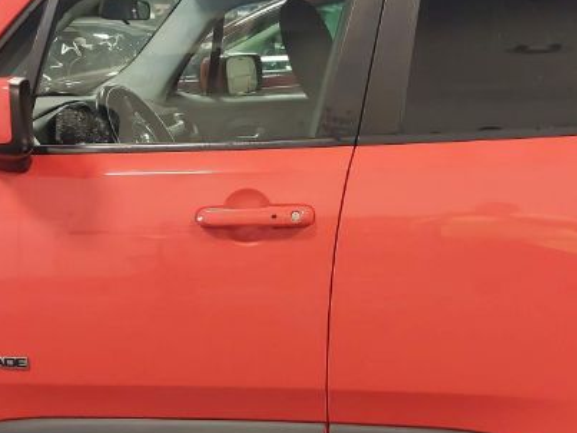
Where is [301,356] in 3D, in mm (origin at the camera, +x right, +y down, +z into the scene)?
(30, 313, 1803)

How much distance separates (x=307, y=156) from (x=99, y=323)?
0.61 metres

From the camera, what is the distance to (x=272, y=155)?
5.98 feet

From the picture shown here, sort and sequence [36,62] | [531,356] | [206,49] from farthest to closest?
[206,49] → [36,62] → [531,356]

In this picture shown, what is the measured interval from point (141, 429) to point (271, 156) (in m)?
0.72

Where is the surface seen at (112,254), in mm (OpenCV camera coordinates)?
(-400, 86, 1841)

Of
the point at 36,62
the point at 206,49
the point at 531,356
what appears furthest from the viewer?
the point at 206,49

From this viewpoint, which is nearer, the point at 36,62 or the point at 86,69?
the point at 36,62

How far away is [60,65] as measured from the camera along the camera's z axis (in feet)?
7.43

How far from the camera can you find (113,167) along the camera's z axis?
6.18 ft

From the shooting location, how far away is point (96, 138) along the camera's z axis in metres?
2.23

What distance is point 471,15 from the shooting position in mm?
1795

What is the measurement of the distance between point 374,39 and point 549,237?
0.60m

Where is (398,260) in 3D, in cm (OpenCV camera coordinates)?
(24, 9, 172)

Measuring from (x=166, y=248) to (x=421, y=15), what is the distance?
31.0 inches

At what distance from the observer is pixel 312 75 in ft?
6.55

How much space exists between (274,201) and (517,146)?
0.54 m

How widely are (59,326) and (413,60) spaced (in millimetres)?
1022

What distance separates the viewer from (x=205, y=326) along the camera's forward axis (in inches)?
71.9

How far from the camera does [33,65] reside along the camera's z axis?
2.01 m

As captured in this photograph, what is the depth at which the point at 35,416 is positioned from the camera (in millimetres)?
1985

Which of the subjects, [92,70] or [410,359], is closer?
[410,359]
